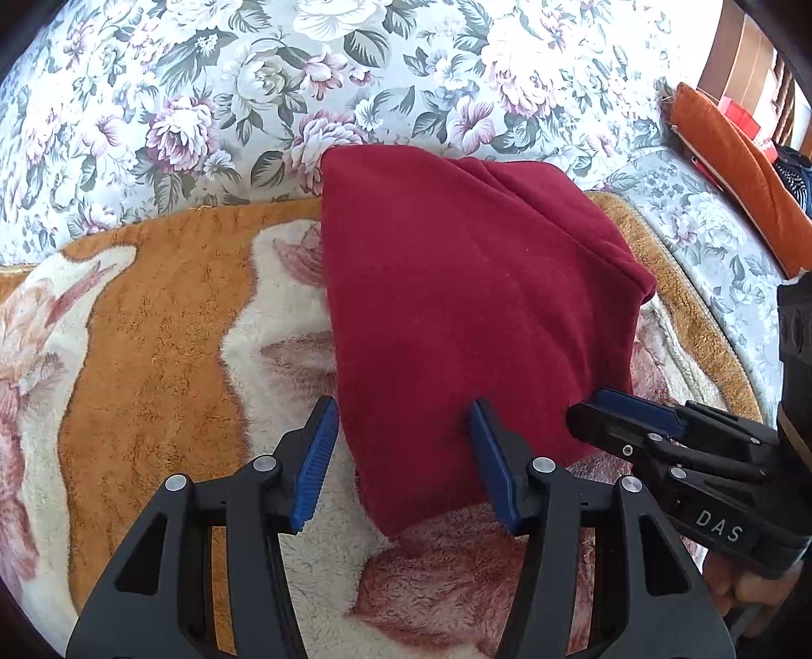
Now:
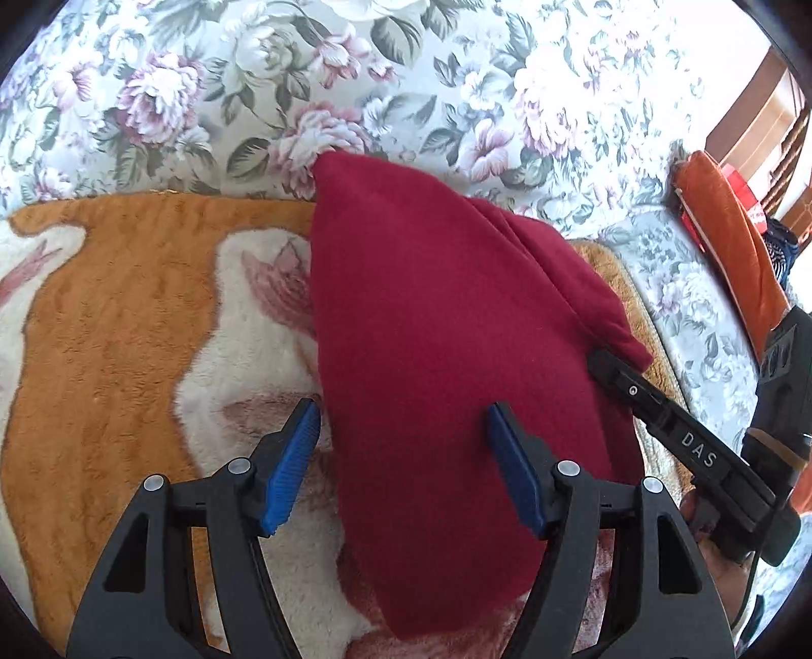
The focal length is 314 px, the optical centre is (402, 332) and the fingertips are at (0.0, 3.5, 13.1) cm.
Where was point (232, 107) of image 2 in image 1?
[245, 130]
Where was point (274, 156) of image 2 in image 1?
[289, 163]
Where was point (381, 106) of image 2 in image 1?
[368, 105]
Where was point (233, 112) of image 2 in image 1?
[246, 134]
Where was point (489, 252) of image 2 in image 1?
[475, 201]
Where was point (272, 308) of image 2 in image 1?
[301, 275]
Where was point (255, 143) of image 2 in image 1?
[270, 155]
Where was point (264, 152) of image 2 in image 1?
[279, 162]
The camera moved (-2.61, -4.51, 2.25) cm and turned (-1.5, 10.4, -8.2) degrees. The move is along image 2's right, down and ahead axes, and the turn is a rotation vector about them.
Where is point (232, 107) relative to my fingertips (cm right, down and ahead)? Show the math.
Same point in image 1: (245, 130)
Lens distortion: too large to triangulate
Depth: about 16.7 cm
Right of the camera: about -13.0 cm
Down from the camera: about -17.3 cm
Offset = (right, down, depth) - fingertips = (-13.0, -17.3, 16.7) - (0.0, 3.5, 13.1) = (-13.0, -20.8, 3.6) cm
Between the fingers? no
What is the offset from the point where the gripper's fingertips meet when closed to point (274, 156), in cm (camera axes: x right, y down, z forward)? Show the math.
Same point in image 1: (289, 163)
Lens distortion: too large to triangulate
Depth: about 21.0 cm
Right of the camera: about -10.3 cm
Down from the camera: about -14.2 cm
Offset = (right, down, depth) - fingertips = (-10.3, -14.2, 21.0) - (0.0, 3.5, 13.1) = (-10.3, -17.7, 7.9) cm
Between the fingers? no
